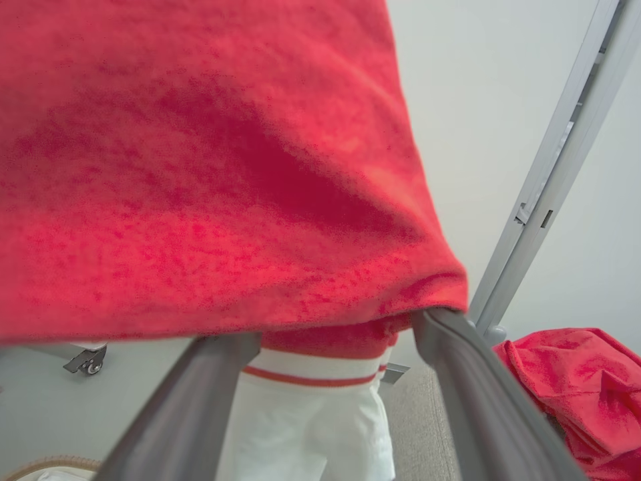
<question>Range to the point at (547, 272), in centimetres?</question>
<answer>62.1 cm</answer>
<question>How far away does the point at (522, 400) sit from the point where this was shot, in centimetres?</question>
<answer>6.0 cm</answer>
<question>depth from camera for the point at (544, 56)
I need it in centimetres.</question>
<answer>49.2 cm</answer>
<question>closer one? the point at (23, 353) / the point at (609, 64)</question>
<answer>the point at (609, 64)</answer>
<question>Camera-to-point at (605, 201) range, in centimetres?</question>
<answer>55.8 cm</answer>
